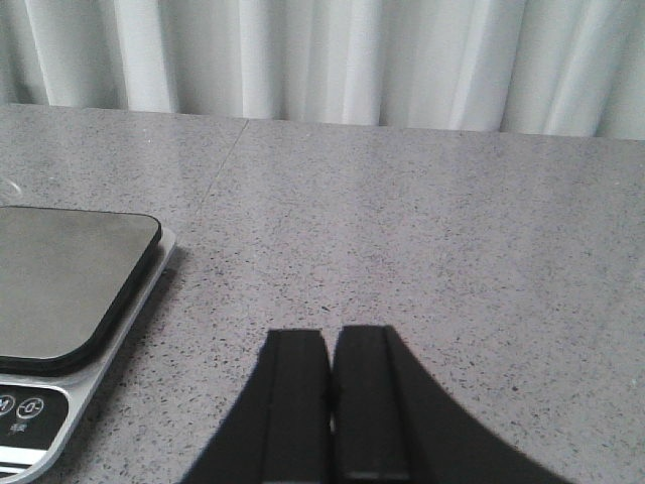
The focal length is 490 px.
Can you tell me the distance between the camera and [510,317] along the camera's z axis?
34.2 centimetres

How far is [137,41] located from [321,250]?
40.1 cm

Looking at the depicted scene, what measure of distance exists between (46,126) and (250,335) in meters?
0.44

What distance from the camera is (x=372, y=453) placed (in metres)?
0.07

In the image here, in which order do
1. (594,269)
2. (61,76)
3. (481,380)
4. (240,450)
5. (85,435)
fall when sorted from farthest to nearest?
(61,76) > (594,269) > (481,380) > (85,435) > (240,450)

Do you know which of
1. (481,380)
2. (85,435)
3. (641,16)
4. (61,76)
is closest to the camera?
(85,435)

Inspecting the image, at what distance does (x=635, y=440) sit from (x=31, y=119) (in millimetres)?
672

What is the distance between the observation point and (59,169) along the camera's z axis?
1.649 ft

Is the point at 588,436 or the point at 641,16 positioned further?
the point at 641,16

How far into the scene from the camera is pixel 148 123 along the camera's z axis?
61.8cm

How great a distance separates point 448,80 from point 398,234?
299 mm

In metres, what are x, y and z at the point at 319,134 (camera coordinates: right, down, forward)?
(0.001, -0.118, 0.611)

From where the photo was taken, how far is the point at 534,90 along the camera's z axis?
634 mm

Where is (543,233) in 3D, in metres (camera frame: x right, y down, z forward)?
(0.195, 0.003, 0.435)

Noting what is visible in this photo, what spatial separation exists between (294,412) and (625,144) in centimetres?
66.7

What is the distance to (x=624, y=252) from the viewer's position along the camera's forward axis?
1.356 ft

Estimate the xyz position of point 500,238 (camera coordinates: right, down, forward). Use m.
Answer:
(0.154, 0.007, 0.425)

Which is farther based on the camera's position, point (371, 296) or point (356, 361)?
point (371, 296)

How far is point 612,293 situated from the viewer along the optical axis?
0.37 meters

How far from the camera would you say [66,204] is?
448 millimetres

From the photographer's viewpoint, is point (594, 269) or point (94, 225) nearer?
point (94, 225)

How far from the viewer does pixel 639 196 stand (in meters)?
0.50

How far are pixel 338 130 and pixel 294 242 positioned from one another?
25.6 centimetres
